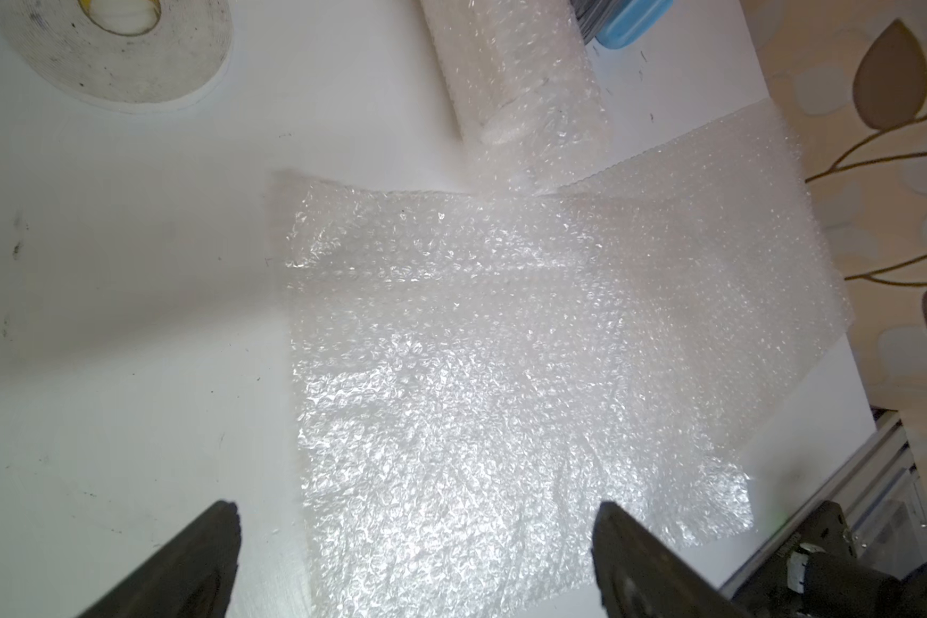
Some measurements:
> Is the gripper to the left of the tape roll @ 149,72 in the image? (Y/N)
N.
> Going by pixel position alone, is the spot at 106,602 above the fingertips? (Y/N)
N.
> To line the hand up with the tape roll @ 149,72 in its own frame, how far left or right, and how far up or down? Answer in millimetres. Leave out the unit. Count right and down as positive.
[-164, -115]
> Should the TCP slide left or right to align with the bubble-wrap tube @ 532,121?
right
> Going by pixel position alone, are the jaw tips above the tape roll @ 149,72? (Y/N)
N.
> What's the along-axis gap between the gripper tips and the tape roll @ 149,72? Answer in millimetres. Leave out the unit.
197
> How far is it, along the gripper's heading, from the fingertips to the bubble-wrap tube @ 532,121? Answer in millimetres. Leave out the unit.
224
